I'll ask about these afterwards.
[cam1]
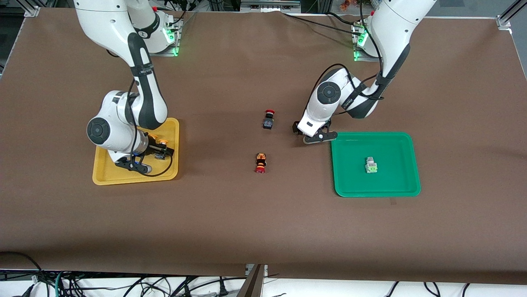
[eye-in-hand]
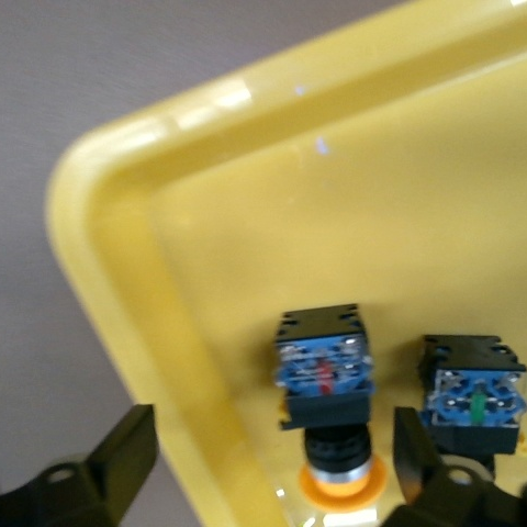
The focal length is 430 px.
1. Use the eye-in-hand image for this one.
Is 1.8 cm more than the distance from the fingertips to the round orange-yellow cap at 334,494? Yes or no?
No.
